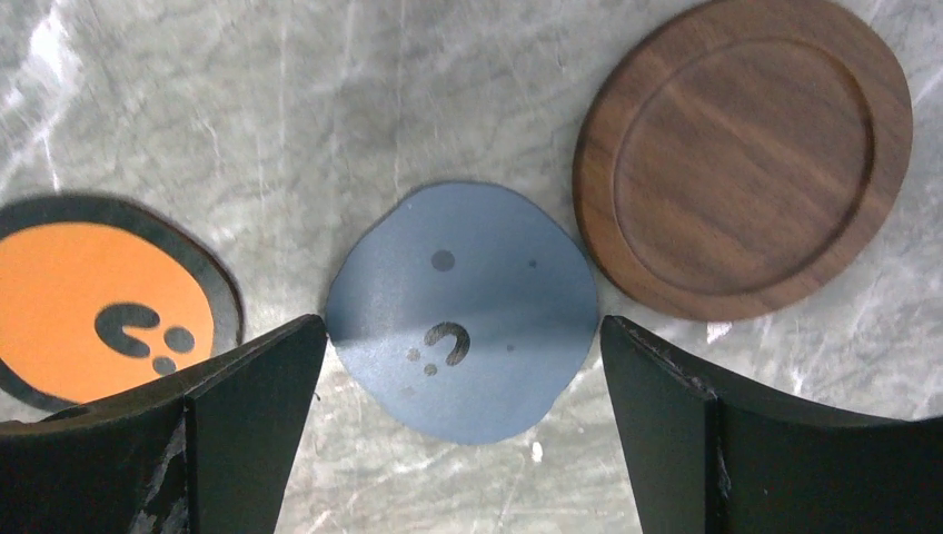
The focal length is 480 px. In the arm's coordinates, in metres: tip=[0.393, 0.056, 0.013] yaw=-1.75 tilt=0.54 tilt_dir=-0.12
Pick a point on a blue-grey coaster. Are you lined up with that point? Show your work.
Blue-grey coaster: at (463, 317)
Going straight down, the gripper lands at: (462, 322)
Error right in the picture: about 0.000 m
Error up in the picture: about 0.001 m
Picture right, in the arm's axes = (cos(yaw), sin(yaw)) = (cos(-1.75), sin(-1.75)) = (-0.178, -0.984)
Picture up, in the arm's axes = (-sin(yaw), cos(yaw)) = (0.984, -0.178)
Move = error right * picture right + error up * picture up = 0.000 * (-0.178, -0.984) + 0.001 * (0.984, -0.178) = (0.001, 0.000) m
New position = tip + move = (0.393, 0.056) + (0.001, 0.000) = (0.394, 0.056) m
Length of the move = sqrt(0.001^2 + 0.000^2) = 0.001 m
Lined up (within 0.02 m)? 0.001 < 0.02, so yes
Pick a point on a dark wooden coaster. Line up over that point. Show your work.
Dark wooden coaster: at (747, 134)
Going straight down, the gripper lands at: (462, 322)
Error right in the picture: about 0.078 m
Error up in the picture: about 0.057 m
Picture right, in the arm's axes = (cos(yaw), sin(yaw)) = (cos(-1.75), sin(-1.75)) = (-0.178, -0.984)
Picture up, in the arm's axes = (-sin(yaw), cos(yaw)) = (0.984, -0.178)
Move = error right * picture right + error up * picture up = 0.078 * (-0.178, -0.984) + 0.057 * (0.984, -0.178) = (0.042, -0.087) m
New position = tip + move = (0.393, 0.056) + (0.042, -0.087) = (0.435, -0.031) m
Length of the move = sqrt(0.042^2 + (-0.087)^2) = 0.097 m
Lined up before moving (within 0.02 m)? 0.097 >= 0.02, so no
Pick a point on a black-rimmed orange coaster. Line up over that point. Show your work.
Black-rimmed orange coaster: at (122, 310)
Going straight down, the gripper lands at: (462, 322)
Error right in the picture: about -0.107 m
Error up in the picture: about 0.003 m
Picture right, in the arm's axes = (cos(yaw), sin(yaw)) = (cos(-1.75), sin(-1.75)) = (-0.178, -0.984)
Picture up, in the arm's axes = (-sin(yaw), cos(yaw)) = (0.984, -0.178)
Move = error right * picture right + error up * picture up = -0.107 * (-0.178, -0.984) + 0.003 * (0.984, -0.178) = (0.022, 0.105) m
New position = tip + move = (0.393, 0.056) + (0.022, 0.105) = (0.415, 0.161) m
Length of the move = sqrt(0.022^2 + 0.105^2) = 0.107 m
Lined up before moving (within 0.02 m)? 0.107 >= 0.02, so no
